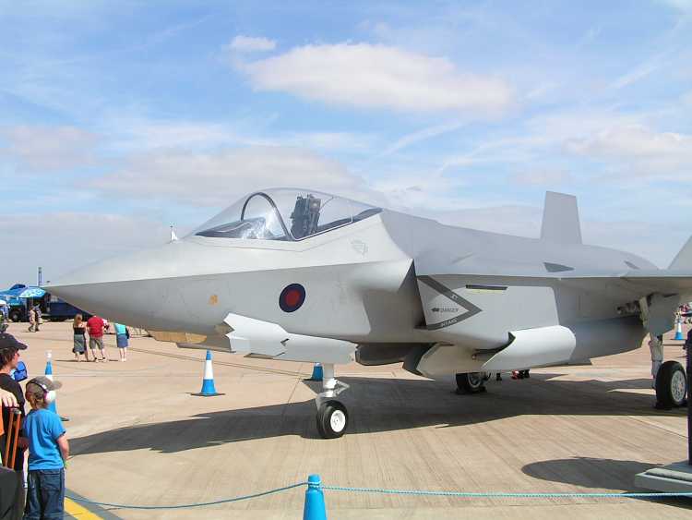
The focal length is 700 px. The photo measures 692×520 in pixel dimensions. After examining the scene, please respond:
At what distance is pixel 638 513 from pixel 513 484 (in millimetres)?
1220

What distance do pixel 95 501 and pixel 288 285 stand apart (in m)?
3.22

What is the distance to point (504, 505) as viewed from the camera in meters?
5.72

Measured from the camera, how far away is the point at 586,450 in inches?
311

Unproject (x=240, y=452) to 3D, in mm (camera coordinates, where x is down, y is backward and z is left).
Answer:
(2216, -8031, 1220)

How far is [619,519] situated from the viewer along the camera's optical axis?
525 centimetres

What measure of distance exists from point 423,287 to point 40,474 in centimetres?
545

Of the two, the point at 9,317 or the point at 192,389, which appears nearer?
the point at 192,389

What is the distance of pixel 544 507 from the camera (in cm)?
563

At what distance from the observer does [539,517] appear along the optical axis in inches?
211

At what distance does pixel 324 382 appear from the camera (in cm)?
887

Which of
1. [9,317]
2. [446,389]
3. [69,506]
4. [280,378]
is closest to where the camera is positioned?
[69,506]

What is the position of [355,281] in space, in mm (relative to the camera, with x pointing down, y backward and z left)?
(266, -8734, -122)

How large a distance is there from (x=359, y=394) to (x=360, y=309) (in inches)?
197

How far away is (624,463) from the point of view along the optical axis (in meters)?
7.17

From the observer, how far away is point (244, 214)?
843 centimetres

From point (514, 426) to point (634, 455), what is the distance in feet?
7.40

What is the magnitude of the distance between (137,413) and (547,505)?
7.54m

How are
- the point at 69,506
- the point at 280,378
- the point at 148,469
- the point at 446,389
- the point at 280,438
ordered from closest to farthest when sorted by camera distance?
the point at 69,506 < the point at 148,469 < the point at 280,438 < the point at 446,389 < the point at 280,378

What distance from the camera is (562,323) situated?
10.1m

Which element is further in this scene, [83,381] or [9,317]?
[9,317]

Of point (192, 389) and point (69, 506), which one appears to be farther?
point (192, 389)

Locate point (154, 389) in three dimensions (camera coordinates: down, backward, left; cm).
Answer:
(273, -1469, 404)
